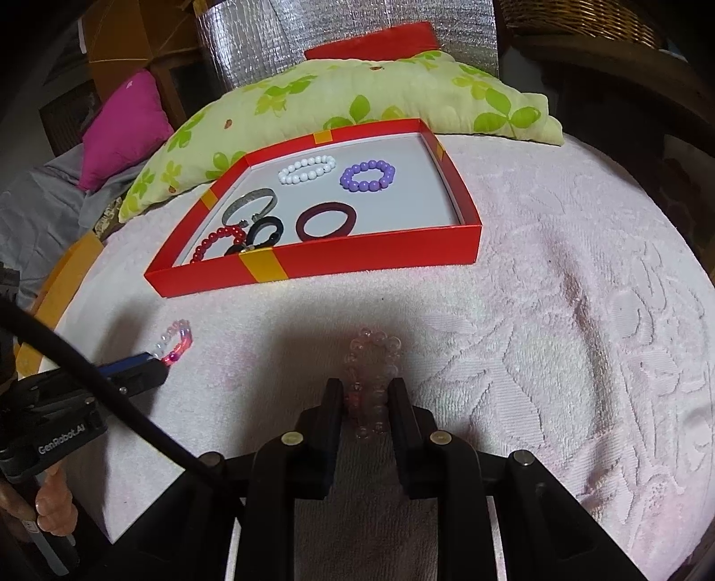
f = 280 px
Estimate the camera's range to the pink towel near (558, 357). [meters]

Approx. 0.116 m

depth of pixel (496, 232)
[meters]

Approx. 0.182 m

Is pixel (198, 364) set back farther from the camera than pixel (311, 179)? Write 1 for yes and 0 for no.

0

